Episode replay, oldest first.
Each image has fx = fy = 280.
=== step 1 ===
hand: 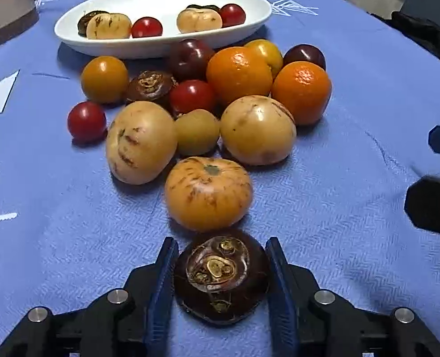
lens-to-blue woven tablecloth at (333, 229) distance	13.8cm.
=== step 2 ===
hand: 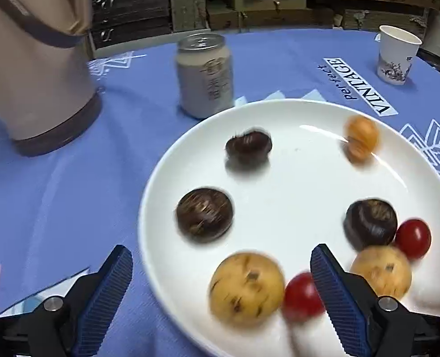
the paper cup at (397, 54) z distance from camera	32.4cm.
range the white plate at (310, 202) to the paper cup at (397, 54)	30.3cm.
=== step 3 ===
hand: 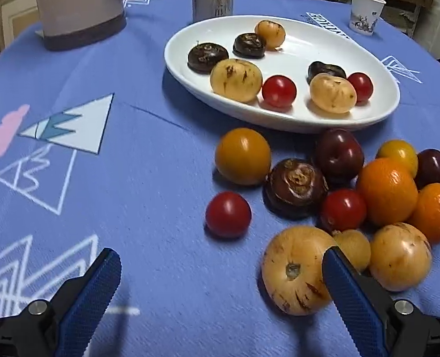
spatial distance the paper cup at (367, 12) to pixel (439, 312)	52.1cm.
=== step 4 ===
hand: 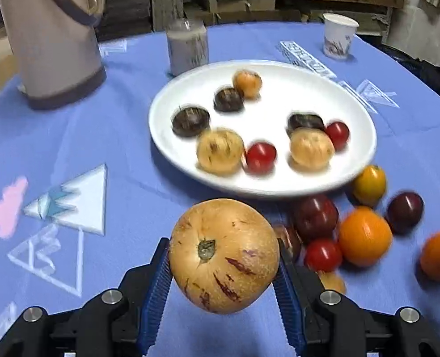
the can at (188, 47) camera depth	38.3cm.
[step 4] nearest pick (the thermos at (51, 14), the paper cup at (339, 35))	The thermos.
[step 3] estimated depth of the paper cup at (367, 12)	40.9cm.
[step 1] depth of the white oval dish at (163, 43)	20.0cm.
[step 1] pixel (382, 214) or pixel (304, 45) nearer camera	Pixel (382, 214).
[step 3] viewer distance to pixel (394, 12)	113.6cm.
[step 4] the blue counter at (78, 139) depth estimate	32.9cm.
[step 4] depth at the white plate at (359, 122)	29.8cm.
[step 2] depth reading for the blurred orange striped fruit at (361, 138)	23.5cm.
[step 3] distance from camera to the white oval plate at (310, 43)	34.1cm.
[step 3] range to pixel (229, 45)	32.8cm.
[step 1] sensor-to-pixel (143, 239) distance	13.3cm.
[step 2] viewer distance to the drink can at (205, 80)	28.3cm.
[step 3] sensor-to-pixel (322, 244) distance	12.5cm.
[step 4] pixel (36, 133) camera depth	34.7cm.
